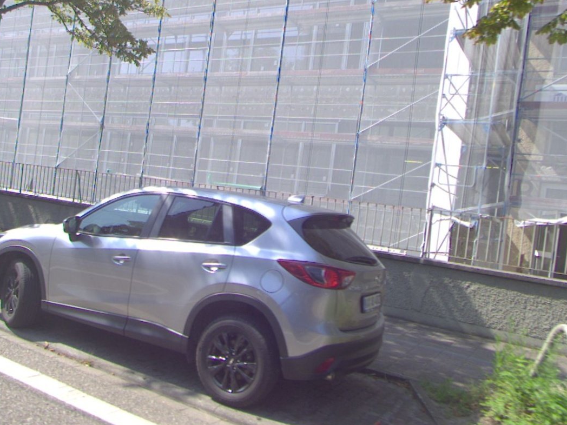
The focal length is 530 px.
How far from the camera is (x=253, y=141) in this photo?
60.8ft

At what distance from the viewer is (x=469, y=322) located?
804 centimetres

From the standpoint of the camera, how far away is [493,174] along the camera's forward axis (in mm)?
12118

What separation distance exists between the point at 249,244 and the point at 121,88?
21394 mm

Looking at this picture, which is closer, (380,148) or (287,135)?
(380,148)

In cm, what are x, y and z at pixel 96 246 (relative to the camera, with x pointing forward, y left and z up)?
(496, 179, -31)

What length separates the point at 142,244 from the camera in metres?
4.75

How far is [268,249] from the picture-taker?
4.29m

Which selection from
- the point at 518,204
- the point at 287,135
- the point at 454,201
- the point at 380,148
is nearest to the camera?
the point at 518,204

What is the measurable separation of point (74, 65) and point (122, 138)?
4.55 m

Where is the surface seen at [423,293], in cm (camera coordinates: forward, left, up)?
(834, -211, -118)

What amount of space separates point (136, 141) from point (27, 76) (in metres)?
7.95

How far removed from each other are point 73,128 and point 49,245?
66.4 feet

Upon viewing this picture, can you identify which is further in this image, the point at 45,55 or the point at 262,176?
the point at 45,55

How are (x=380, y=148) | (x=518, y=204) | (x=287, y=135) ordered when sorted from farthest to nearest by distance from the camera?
(x=287, y=135), (x=380, y=148), (x=518, y=204)

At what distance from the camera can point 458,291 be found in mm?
8124

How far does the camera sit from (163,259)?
4.57 metres

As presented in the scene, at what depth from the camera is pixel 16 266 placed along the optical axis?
536 centimetres

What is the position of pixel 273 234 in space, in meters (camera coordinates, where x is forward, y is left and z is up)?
(4.35, 0.09, -0.18)

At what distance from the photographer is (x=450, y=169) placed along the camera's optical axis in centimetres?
1241

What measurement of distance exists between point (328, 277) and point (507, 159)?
924cm

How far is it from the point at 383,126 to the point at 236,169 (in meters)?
6.42

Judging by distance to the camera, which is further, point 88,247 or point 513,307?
point 513,307
